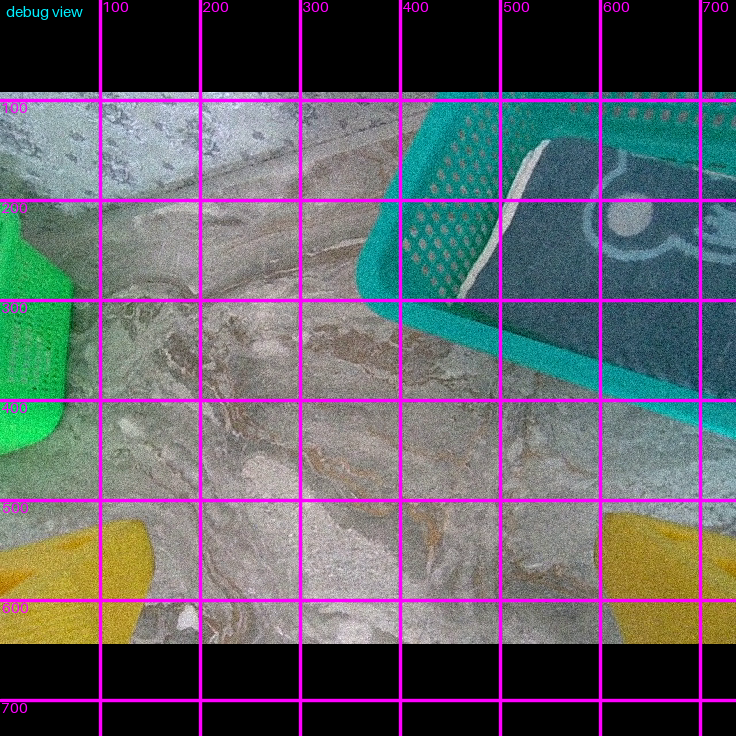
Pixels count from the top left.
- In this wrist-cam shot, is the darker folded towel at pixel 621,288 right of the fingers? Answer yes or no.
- yes
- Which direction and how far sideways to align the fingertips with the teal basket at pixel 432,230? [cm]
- right 4.0 centimeters
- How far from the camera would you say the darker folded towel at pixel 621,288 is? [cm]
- 26.5 centimeters
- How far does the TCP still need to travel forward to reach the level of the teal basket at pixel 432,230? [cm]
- 22.8 centimeters
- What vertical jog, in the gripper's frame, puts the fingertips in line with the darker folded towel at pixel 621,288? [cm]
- up 0.2 centimeters
